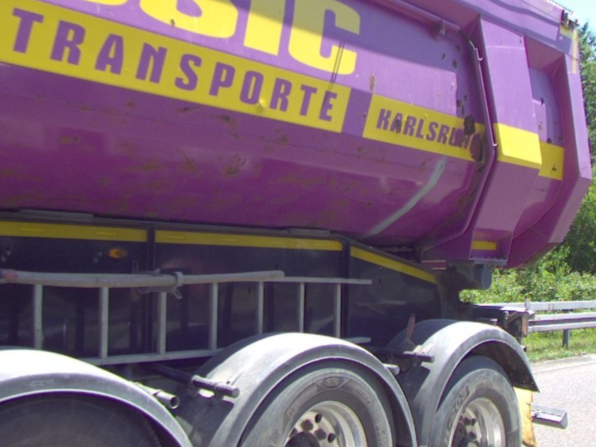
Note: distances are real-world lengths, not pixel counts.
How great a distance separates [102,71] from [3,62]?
0.34 metres

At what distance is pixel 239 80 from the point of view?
2.71 m

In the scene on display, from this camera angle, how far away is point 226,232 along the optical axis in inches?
125

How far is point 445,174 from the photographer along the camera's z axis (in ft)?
12.7

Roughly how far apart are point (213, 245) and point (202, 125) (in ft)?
2.18

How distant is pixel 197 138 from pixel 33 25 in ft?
2.52

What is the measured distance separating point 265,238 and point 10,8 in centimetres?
164

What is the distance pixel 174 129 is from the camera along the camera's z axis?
261cm

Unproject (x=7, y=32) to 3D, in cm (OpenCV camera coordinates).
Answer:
(-88, -55, 204)

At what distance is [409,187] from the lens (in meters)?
3.81

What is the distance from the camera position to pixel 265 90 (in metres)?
2.83

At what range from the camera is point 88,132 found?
2.41m

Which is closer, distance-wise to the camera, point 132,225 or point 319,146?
point 132,225

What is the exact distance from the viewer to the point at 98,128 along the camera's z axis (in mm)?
2401

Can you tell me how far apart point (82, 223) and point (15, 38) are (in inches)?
30.6

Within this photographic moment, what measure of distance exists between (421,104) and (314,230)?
31.7 inches

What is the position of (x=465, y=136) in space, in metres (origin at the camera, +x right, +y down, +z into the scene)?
(0.89, -0.45, 3.85)

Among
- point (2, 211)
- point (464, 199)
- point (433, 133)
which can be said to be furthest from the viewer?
point (464, 199)

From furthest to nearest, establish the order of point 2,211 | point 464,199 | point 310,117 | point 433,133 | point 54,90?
point 464,199 → point 433,133 → point 310,117 → point 2,211 → point 54,90

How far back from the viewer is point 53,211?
8.37 ft

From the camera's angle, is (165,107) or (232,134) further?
(232,134)

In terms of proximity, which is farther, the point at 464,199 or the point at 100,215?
the point at 464,199

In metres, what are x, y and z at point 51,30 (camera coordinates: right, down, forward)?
(-0.78, -0.58, 2.15)
